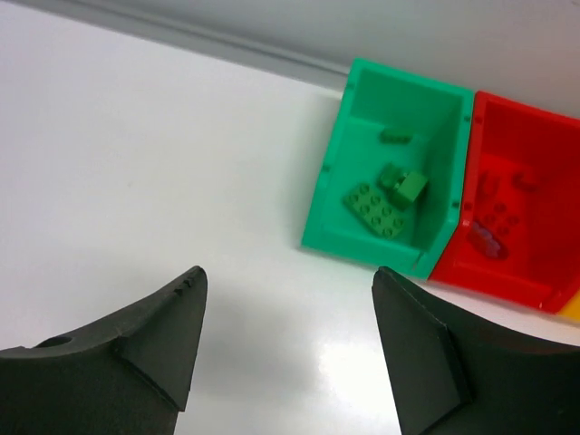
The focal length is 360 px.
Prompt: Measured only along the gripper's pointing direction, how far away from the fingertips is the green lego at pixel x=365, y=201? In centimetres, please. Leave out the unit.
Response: 17.4

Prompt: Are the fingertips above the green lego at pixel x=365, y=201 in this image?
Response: no

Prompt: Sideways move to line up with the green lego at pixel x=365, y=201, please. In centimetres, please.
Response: right: 7.6

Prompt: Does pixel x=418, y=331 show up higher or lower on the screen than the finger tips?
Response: lower

